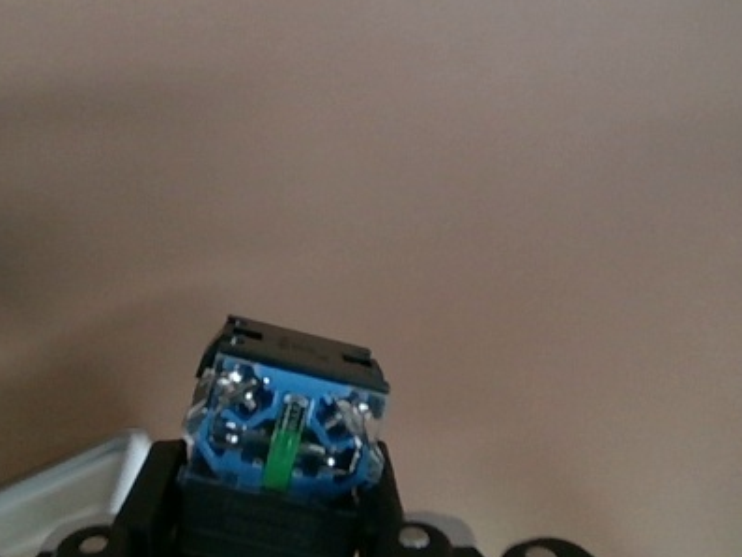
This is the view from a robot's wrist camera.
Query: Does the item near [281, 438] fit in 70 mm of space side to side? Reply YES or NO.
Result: YES
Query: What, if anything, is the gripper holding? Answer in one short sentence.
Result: It is holding a small boxy part with a black top and a see-through side showing blue and green inside.
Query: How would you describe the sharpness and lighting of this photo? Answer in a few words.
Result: Soft and slightly grainy, dim lighting.
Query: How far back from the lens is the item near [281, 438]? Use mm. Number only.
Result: 125
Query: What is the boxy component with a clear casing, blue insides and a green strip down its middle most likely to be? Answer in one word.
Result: Relay
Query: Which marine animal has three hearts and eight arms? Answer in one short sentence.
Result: The octopus has three hearts and eight arms.
